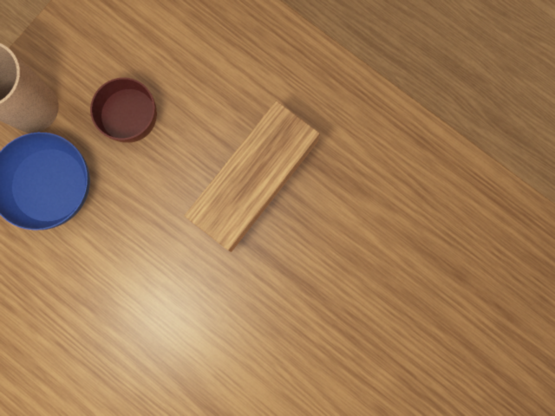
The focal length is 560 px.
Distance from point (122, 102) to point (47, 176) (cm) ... 12.1
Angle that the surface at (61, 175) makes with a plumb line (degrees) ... 90
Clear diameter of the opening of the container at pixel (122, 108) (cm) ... 6.8
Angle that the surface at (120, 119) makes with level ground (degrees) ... 0
